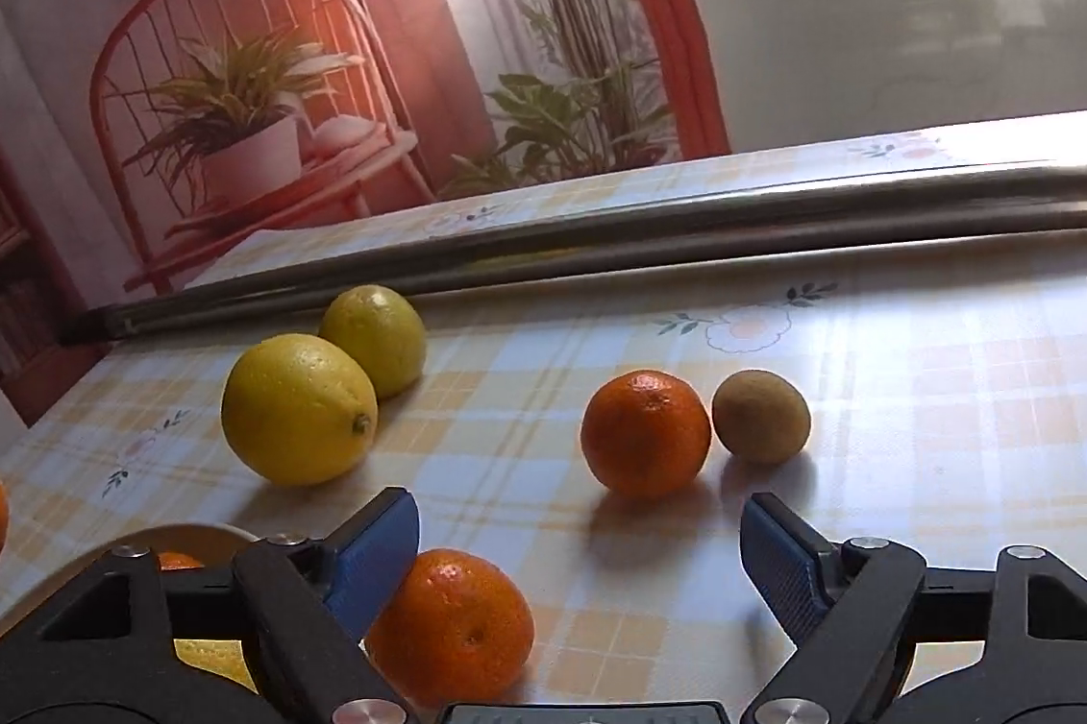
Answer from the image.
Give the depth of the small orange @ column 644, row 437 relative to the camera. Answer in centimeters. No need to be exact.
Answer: 19cm
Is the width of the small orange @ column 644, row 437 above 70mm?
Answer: no
